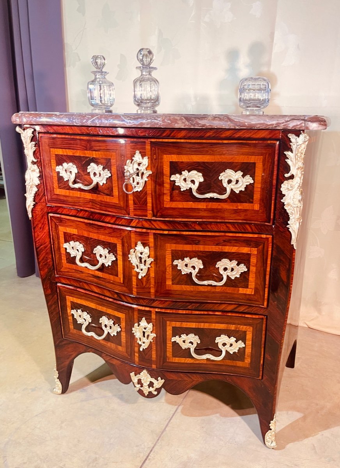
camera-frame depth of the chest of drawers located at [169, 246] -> 149.2 cm
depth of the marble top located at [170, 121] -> 137.6 cm
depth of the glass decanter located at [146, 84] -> 170.7 cm
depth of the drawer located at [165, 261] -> 150.7 cm
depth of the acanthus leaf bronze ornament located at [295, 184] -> 136.8 cm
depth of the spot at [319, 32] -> 190.3 cm
